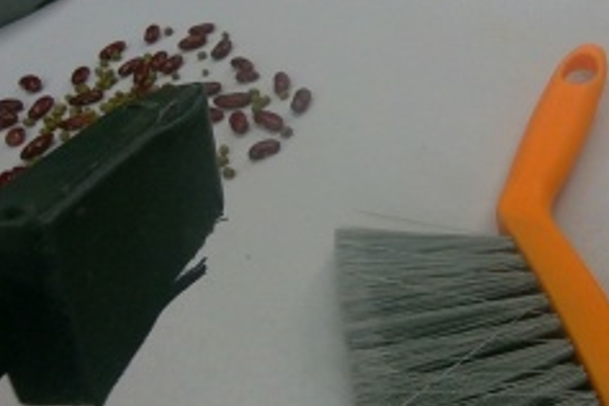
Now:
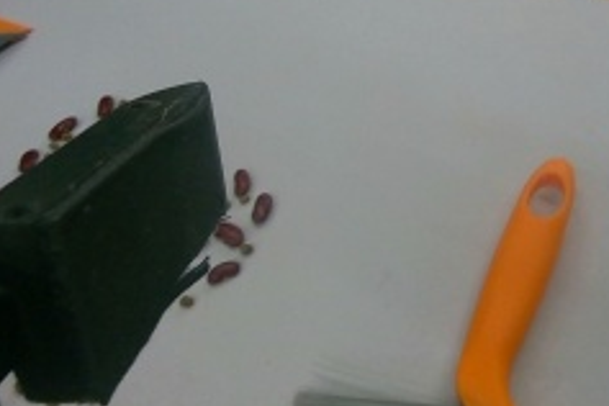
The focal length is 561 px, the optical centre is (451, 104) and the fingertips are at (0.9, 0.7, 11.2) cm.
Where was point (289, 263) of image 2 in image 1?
[327, 143]
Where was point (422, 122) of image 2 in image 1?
[453, 31]
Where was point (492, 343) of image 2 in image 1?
[535, 175]
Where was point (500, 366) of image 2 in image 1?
[544, 196]
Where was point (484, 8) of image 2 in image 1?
out of view
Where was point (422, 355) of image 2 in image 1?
[461, 208]
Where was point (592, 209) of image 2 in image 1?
out of view
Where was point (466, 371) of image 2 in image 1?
[509, 200]
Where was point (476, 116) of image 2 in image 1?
[506, 23]
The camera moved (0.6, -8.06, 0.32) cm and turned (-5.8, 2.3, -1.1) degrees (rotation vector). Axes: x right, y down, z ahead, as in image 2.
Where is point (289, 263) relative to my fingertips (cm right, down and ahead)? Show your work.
In image 1: (327, 143)
Lens distortion: small
Corrected for the turn = (327, 143) rotated by (5.8, -2.3, 1.1) degrees = (303, 84)
Parallax in y = 84 - 263 = -179 px
Pixels from centre = 84 - 104 = -20 px
Depth = (focal length * move down - pixels from centre * move ahead) / parallax = (561 * (-8.06) - (-20) * 0.32) / (-179) = (-4521.66 - (-6.4)) / (-179) = -4515.26 / (-179) = 25.2 cm
Right of the camera = (x - centre x) * depth / focal length = (289 - 451) * 25.2 / 561 = -7.3 cm
Down from the camera = (y - centre y) * depth / focal length = (263 - 104) * 25.2 / 561 = 7.1 cm
From the fingertips = (right, down, depth) - fingertips = (-7.3, 7.1, 25.2) - (0.9, 0.7, 11.2) = (-8.2, 6.4, 14.0) cm
Between the fingers? no
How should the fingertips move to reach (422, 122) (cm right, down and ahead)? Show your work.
In image 1: (453, 31)
Lens distortion: small
Corrected for the turn = (453, 31) rotated by (5.8, -2.3, 1.1) degrees = (432, -28)
Parallax in y = -28 - 122 = -150 px
Pixels from centre = -28 - 104 = -132 px
Depth = (focal length * move down - pixels from centre * move ahead) / parallax = (561 * (-8.06) - (-132) * 0.32) / (-150) = (-4521.66 - (-42.24)) / (-150) = -4479.42 / (-150) = 29.9 cm
Right of the camera = (x - centre x) * depth / focal length = (422 - 451) * 29.9 / 561 = -1.5 cm
Down from the camera = (y - centre y) * depth / focal length = (122 - 104) * 29.9 / 561 = 1.0 cm
From the fingertips = (right, down, depth) - fingertips = (-1.5, 1.0, 29.9) - (0.9, 0.7, 11.2) = (-2.4, 0.3, 18.7) cm
Between the fingers? no
